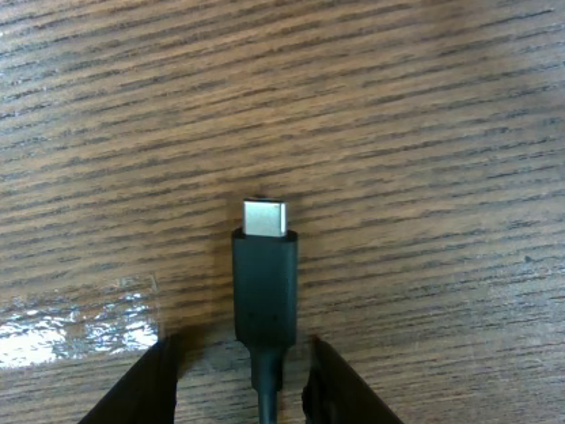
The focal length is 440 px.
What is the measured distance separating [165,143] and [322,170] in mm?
30

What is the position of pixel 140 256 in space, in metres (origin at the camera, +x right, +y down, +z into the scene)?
(-0.029, 0.009, 0.087)

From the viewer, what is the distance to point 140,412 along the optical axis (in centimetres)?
6.4

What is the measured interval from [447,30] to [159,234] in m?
0.064

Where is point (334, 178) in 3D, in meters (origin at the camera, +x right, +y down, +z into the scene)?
(0.010, -0.006, 0.084)

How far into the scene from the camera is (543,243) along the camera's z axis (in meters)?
0.092

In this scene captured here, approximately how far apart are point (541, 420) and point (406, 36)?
9.4 centimetres

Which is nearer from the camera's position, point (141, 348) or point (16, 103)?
point (16, 103)

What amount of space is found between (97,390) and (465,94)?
9.9cm

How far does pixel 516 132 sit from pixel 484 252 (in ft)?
0.079

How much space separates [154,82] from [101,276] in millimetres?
41

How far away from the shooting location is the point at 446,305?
0.316 ft

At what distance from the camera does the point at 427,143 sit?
8.3 cm

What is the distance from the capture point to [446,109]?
0.081m

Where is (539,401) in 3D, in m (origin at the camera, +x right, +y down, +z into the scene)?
(0.059, 0.043, 0.107)

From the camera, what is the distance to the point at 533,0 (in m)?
0.076

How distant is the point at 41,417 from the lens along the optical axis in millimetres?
101

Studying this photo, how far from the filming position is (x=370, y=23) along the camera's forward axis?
0.075 meters

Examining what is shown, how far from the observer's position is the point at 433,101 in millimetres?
81
